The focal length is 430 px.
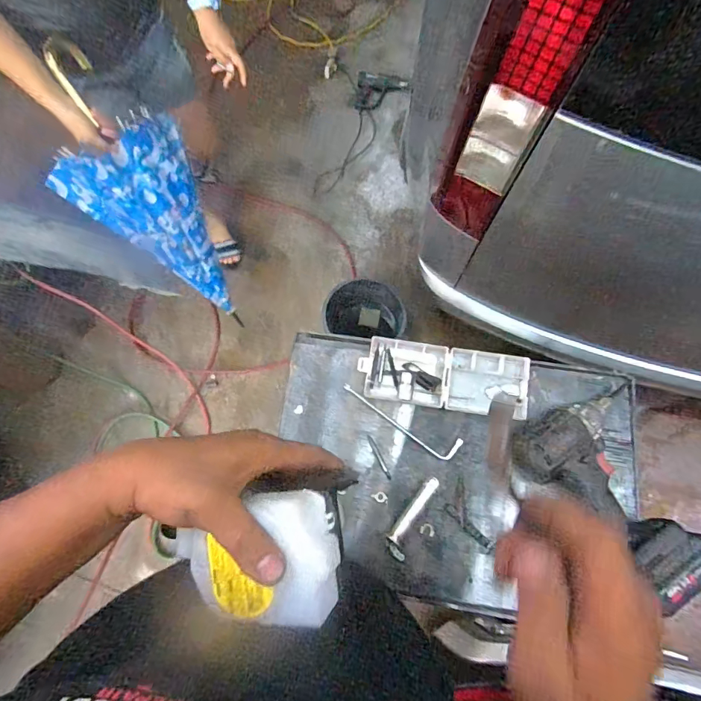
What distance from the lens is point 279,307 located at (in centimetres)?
157.0

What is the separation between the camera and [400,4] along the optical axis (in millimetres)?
2004

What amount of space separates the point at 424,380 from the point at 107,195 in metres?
0.789

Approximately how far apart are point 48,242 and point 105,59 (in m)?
0.509

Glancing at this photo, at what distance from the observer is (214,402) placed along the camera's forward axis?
4.862 ft

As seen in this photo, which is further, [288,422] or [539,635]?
[288,422]

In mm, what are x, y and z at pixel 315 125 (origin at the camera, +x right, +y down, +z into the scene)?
(-150, -972, 1855)

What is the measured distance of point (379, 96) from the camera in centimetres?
187.1

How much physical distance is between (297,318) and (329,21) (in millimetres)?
1524

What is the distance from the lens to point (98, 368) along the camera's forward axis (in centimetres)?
149.4

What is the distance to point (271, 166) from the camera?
1.787 m

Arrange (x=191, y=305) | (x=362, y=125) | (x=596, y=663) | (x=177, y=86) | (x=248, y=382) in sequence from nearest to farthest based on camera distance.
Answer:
1. (x=596, y=663)
2. (x=177, y=86)
3. (x=248, y=382)
4. (x=191, y=305)
5. (x=362, y=125)

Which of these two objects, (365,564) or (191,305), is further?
(191,305)

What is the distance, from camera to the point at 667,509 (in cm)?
136.9

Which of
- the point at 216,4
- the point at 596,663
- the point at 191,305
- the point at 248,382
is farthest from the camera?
the point at 191,305

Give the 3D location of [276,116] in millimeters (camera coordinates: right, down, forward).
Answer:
(-325, -1024, 1879)

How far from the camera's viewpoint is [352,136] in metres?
1.827

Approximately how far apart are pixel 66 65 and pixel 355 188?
1044 mm

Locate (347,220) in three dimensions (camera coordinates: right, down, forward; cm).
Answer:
(-1.3, -51.7, 170.3)

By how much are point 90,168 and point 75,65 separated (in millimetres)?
254

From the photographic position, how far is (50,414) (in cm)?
144.6

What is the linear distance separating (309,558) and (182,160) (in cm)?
98.4

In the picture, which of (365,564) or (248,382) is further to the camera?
(248,382)
